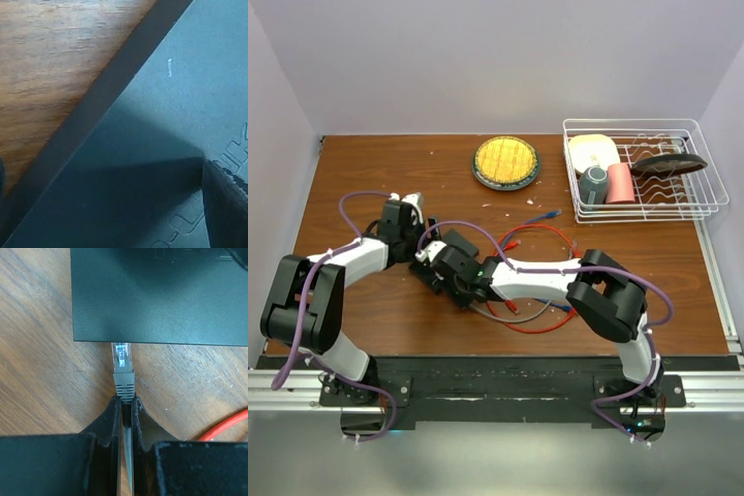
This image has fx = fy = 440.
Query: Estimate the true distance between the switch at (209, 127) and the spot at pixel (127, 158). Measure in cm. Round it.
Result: about 3 centimeters
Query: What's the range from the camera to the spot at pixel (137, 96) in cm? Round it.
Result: about 14 centimeters
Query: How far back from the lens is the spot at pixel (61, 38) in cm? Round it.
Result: about 15 centimeters
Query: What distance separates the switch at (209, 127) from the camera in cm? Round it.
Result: about 15 centimeters
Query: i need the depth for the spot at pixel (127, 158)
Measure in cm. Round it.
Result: about 14 centimeters
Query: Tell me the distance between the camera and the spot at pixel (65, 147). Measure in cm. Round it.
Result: about 14 centimeters
